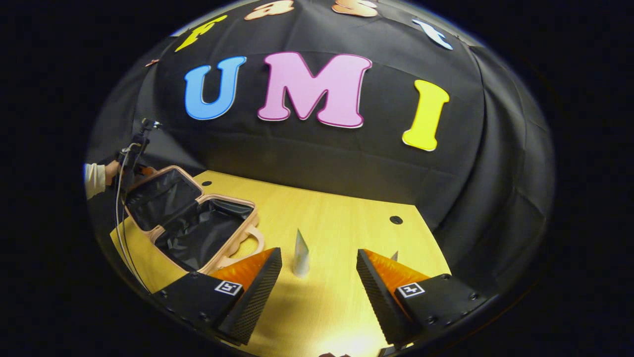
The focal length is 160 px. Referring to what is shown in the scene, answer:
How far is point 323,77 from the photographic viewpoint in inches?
16.04

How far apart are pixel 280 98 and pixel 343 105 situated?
0.213 metres

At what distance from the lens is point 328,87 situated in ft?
1.394

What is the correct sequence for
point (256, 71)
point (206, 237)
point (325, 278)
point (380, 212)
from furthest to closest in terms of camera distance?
1. point (380, 212)
2. point (256, 71)
3. point (206, 237)
4. point (325, 278)

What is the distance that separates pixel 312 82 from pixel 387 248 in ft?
2.070

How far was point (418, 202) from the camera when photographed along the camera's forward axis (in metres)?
0.631

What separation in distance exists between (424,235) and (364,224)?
23.9cm

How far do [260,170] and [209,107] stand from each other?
0.394m

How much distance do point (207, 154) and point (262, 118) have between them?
1.264 ft

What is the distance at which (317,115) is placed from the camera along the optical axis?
48.2 centimetres

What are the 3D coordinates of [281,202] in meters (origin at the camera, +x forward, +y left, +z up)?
(0.591, 0.138, -0.084)

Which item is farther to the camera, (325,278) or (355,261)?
(355,261)

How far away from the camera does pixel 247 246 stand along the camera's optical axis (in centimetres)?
36.8

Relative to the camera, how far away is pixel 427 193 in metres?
0.600

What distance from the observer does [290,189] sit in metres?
0.692

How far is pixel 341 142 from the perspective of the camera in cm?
53.1

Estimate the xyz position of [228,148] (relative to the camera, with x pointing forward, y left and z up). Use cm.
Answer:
(60.2, 38.8, 16.8)

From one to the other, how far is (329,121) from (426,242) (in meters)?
0.576

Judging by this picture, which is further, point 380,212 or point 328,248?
point 380,212

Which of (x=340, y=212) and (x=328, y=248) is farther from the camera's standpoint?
(x=340, y=212)

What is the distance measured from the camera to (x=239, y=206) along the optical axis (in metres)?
0.448

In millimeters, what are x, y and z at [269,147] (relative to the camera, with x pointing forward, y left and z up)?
(575, 184, 156)

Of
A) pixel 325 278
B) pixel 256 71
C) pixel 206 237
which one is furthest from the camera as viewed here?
pixel 256 71
